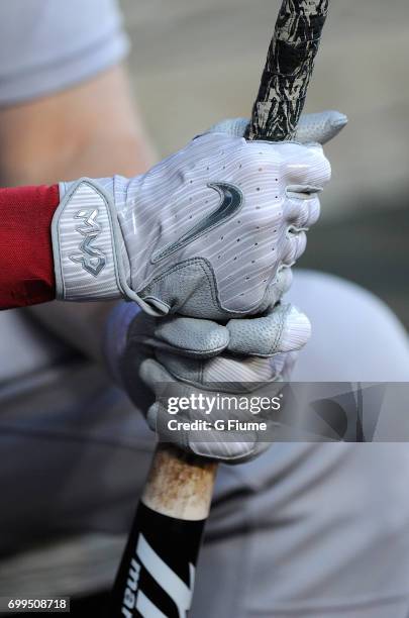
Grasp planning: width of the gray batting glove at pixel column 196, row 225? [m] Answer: 0.098 m
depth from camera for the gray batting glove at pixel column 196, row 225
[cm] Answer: 80.5 cm
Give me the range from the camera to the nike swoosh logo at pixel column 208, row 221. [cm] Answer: 80.1 cm
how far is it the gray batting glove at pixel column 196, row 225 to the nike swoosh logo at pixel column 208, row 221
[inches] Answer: 0.3 in
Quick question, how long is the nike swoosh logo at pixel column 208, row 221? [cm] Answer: 6.5 cm
